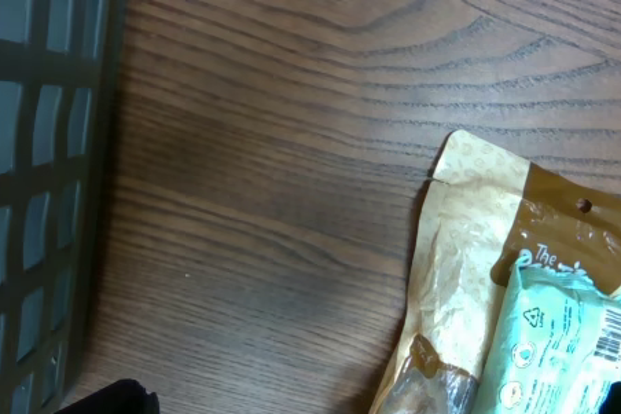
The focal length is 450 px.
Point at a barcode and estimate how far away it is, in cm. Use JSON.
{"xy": [616, 321], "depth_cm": 21.4}
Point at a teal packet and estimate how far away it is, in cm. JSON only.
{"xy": [570, 329], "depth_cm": 20.5}
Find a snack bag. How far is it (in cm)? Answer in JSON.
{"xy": [509, 213], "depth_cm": 21.4}
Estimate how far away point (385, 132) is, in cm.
21.9
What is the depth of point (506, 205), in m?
0.214
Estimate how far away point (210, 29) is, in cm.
20.5
